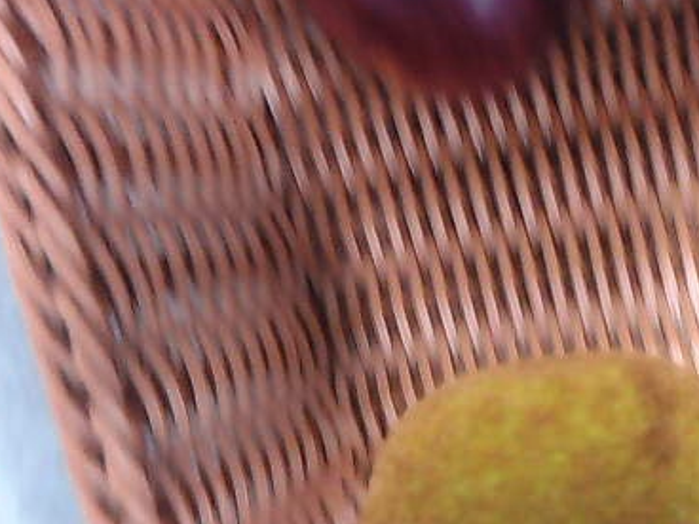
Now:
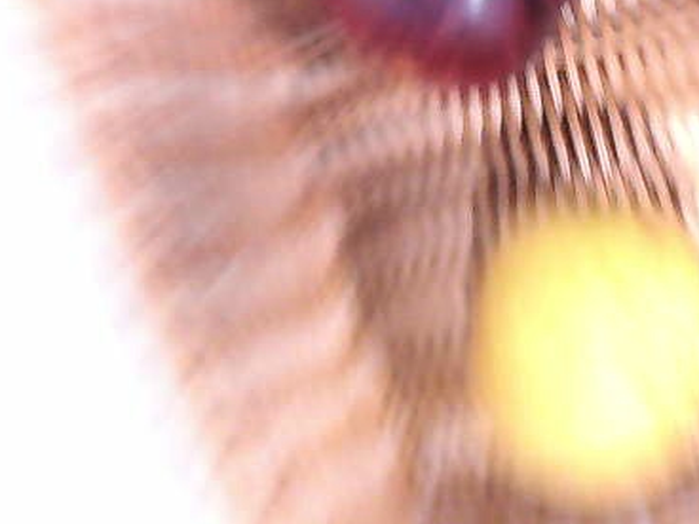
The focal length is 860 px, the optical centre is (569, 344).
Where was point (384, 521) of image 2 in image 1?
out of view
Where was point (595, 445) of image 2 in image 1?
out of view
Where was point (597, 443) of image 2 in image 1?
out of view
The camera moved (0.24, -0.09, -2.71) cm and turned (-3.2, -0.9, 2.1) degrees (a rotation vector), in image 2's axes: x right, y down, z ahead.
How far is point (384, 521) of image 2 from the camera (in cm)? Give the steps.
Same point in image 1: out of view, so can't triangulate
Estimated depth ~ 23.7 cm
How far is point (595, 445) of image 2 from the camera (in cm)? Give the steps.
Same point in image 1: out of view, so can't triangulate
Estimated depth ~ 20.0 cm
